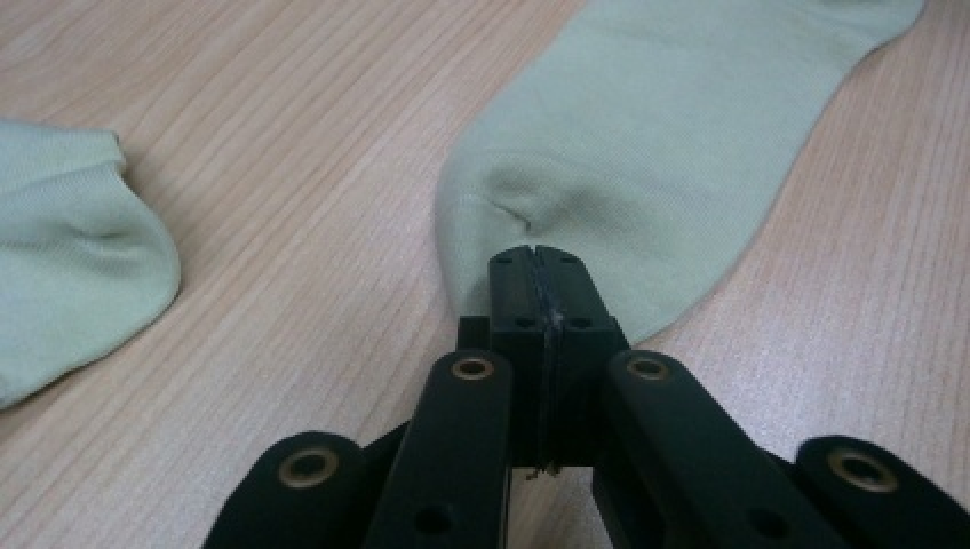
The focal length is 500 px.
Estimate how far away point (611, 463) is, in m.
0.072
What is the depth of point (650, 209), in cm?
10.8
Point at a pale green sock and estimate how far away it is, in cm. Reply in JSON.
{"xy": [621, 161], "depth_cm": 12.7}
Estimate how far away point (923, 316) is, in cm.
11.0
